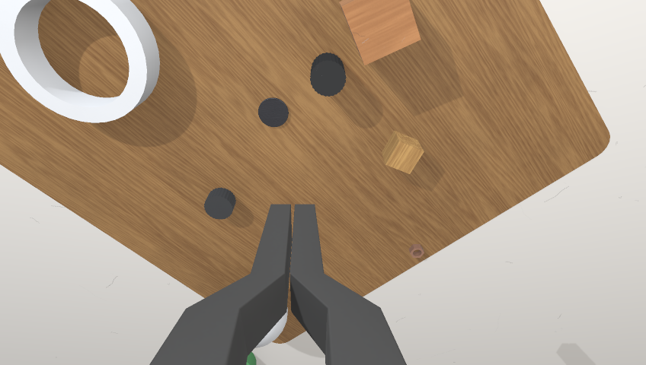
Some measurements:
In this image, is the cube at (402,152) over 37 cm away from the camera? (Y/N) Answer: N
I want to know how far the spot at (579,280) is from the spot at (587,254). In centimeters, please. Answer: 3.8
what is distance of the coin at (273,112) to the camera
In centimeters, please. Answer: 29.8
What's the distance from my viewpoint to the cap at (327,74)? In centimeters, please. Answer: 25.7
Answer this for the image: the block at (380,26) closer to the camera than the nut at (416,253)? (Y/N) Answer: Y
